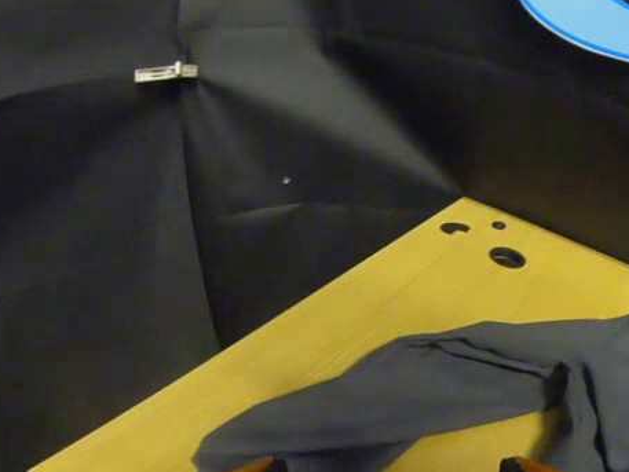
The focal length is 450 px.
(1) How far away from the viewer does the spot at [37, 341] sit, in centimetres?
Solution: 62.2 cm
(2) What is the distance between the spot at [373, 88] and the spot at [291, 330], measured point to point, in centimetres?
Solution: 48.8 cm
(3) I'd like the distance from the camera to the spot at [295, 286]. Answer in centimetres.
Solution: 82.3 cm
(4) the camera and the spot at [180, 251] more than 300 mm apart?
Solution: yes
